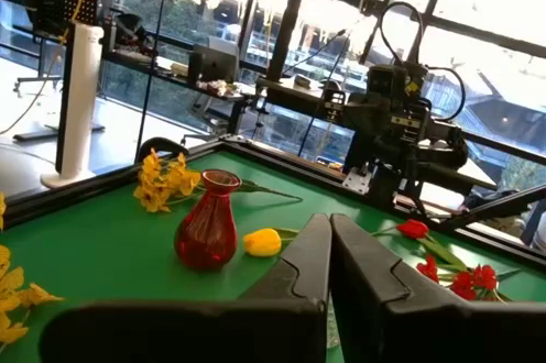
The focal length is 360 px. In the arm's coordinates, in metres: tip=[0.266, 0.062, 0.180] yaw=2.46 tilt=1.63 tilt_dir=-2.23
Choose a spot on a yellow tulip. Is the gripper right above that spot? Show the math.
Yellow tulip: pixel (261, 241)
Spot straight below the gripper: below the image
Gap right in the image ≈ -0.001 m
Gap up in the image ≈ 0.286 m
Image right, in the arm's axes = (cos(yaw), sin(yaw)) = (cos(2.46), sin(2.46)) = (-0.777, 0.630)
Image up, in the arm's axes = (-sin(yaw), cos(yaw)) = (-0.630, -0.777)
Move = gap right * image right + gap up * image up = -0.001 * (-0.777, 0.630) + 0.286 * (-0.630, -0.777) = (-0.179, -0.223) m
Target = tip + move = (0.266, 0.062) + (-0.179, -0.223) = (0.087, -0.161) m
Distance to move = sqrt((-0.179)^2 + (-0.223)^2) = 0.286 m
Lined up (within 0.02 m)? 0.286 >= 0.02, so no
